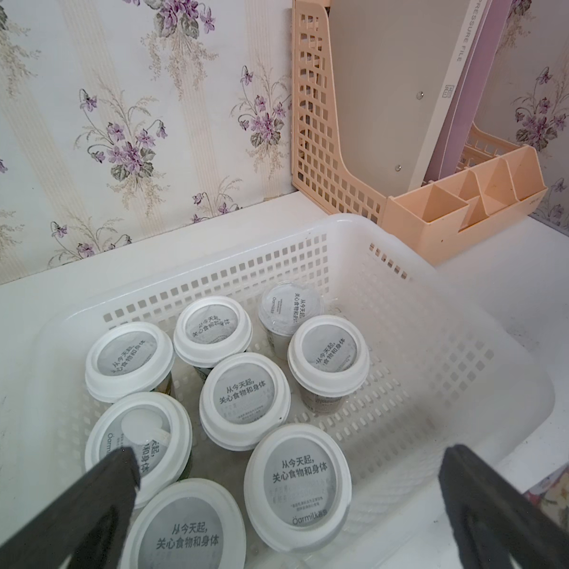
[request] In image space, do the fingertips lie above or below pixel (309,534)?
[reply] The fingertips appear above pixel (309,534) in the image.
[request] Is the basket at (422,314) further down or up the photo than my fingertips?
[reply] In the photo, the basket at (422,314) appears further up.
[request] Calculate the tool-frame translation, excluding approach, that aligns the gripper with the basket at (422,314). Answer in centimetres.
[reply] The gripper should go 13.5 centimetres to the right and 8.9 centimetres down.
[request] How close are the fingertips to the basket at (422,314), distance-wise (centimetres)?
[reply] 26.9 centimetres in a straight line.
